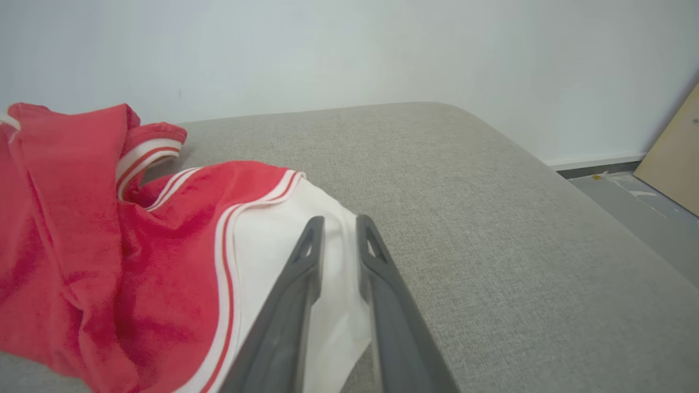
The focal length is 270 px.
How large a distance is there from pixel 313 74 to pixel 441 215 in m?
0.431

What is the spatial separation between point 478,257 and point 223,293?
16.2cm

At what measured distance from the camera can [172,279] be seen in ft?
0.501

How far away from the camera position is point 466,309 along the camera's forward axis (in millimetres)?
157

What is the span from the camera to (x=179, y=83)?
482 millimetres

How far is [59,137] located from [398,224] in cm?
24.7

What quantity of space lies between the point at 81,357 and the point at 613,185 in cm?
110.8

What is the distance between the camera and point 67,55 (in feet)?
1.380

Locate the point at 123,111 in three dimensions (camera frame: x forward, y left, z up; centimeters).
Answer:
(21.4, 18.9, 8.7)

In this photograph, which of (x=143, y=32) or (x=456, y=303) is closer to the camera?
(x=456, y=303)

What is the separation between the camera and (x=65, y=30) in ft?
1.309

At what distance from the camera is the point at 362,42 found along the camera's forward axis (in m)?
0.494

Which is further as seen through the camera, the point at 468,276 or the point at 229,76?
the point at 229,76

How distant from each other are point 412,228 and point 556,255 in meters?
0.102

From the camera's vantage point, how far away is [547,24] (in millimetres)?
521

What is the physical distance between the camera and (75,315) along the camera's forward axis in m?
0.116

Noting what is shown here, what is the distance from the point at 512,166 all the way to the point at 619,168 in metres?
0.853

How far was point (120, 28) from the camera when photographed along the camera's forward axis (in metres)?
0.415

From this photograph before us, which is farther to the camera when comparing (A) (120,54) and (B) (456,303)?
(A) (120,54)

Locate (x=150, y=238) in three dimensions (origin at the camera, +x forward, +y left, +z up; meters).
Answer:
(0.170, 0.130, -0.014)

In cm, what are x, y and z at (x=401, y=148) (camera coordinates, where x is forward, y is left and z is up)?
(29.3, -5.5, 7.5)

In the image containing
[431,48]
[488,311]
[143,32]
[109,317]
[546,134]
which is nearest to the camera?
[109,317]

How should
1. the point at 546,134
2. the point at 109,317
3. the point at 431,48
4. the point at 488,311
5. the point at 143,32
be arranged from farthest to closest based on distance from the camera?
the point at 546,134 > the point at 431,48 > the point at 143,32 > the point at 488,311 > the point at 109,317
